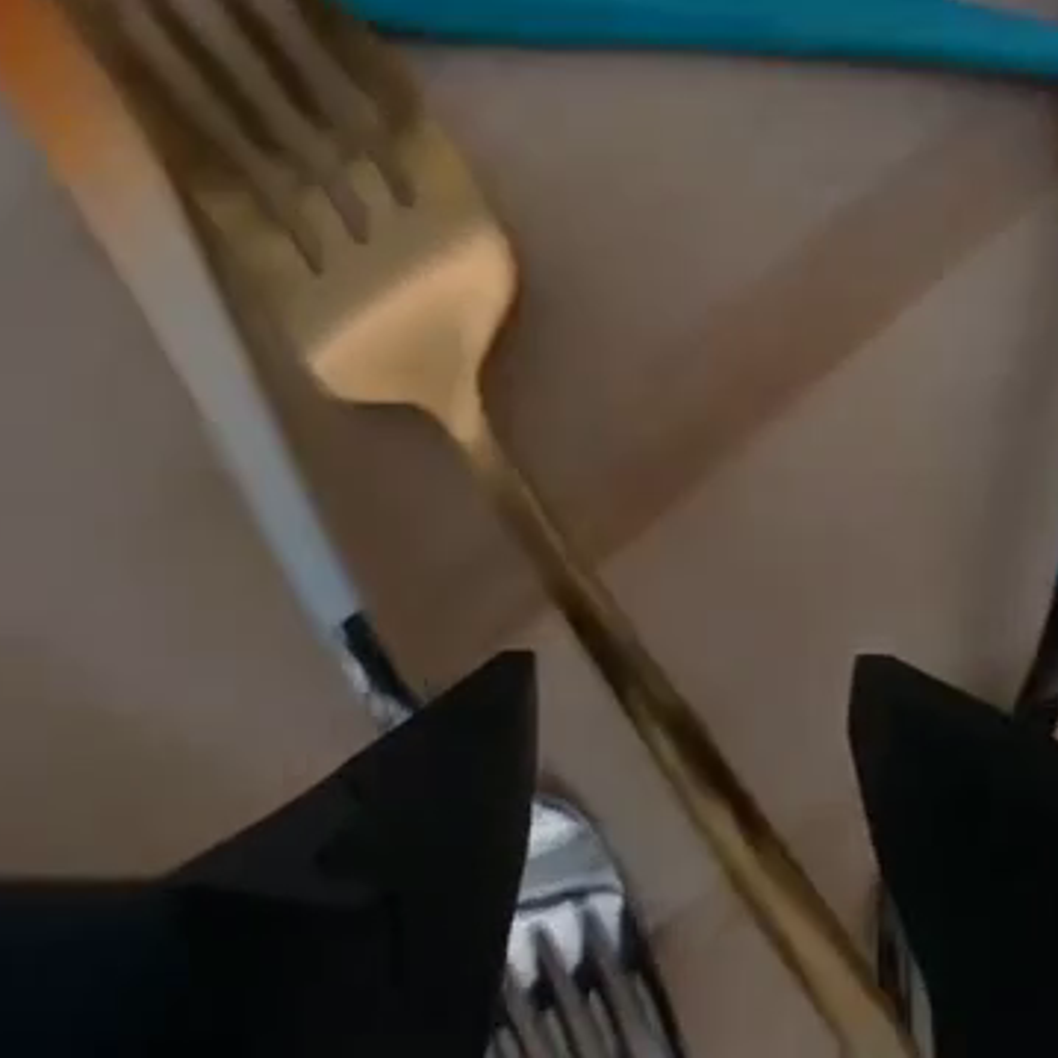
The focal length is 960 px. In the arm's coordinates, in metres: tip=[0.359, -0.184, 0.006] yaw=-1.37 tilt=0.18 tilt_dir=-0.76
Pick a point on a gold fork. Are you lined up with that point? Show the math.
Gold fork: at (405, 293)
Going straight down, the gripper lands at: (682, 661)
Offset right in the picture: about -0.033 m
Offset up in the picture: about 0.045 m
Picture right, in the arm's axes = (cos(yaw), sin(yaw)) = (cos(-1.37), sin(-1.37)) = (0.199, -0.980)
Picture up, in the arm's axes = (-sin(yaw), cos(yaw)) = (0.980, 0.199)
Move = offset right * picture right + offset up * picture up = -0.033 * (0.199, -0.980) + 0.045 * (0.980, 0.199) = (0.038, 0.041) m
Goal = tip + move = (0.359, -0.184) + (0.038, 0.041) = (0.397, -0.143) m
Distance to move = sqrt(0.038^2 + 0.041^2) = 0.056 m
Lined up (within 0.02 m)? 0.056 >= 0.02, so no
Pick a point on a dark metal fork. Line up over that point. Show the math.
Dark metal fork: at (573, 941)
Going straight down, the gripper lands at: (682, 661)
Offset right in the picture: about -0.015 m
Offset up in the picture: about -0.042 m
Picture right, in the arm's axes = (cos(yaw), sin(yaw)) = (cos(-1.37), sin(-1.37)) = (0.199, -0.980)
Picture up, in the arm's axes = (-sin(yaw), cos(yaw)) = (0.980, 0.199)
Move = offset right * picture right + offset up * picture up = -0.015 * (0.199, -0.980) + (-0.042) * (0.980, 0.199) = (-0.044, 0.006) m
Goal = tip + move = (0.359, -0.184) + (-0.044, 0.006) = (0.315, -0.178) m
Distance to move = sqrt((-0.044)^2 + 0.006^2) = 0.044 m
Lined up before the move (within 0.02 m)? 0.044 >= 0.02, so no
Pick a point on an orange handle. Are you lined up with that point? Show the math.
Orange handle: at (54, 57)
Going straight down, the gripper lands at: (682, 661)
Offset right in the picture: about -0.067 m
Offset up in the picture: about 0.069 m
Picture right, in the arm's axes = (cos(yaw), sin(yaw)) = (cos(-1.37), sin(-1.37)) = (0.199, -0.980)
Picture up, in the arm's axes = (-sin(yaw), cos(yaw)) = (0.980, 0.199)
Move = offset right * picture right + offset up * picture up = -0.067 * (0.199, -0.980) + 0.069 * (0.980, 0.199) = (0.054, 0.079) m
Goal = tip + move = (0.359, -0.184) + (0.054, 0.079) = (0.413, -0.105) m
Distance to move = sqrt(0.054^2 + 0.079^2) = 0.096 m
Lined up (within 0.02 m)? 0.096 >= 0.02, so no
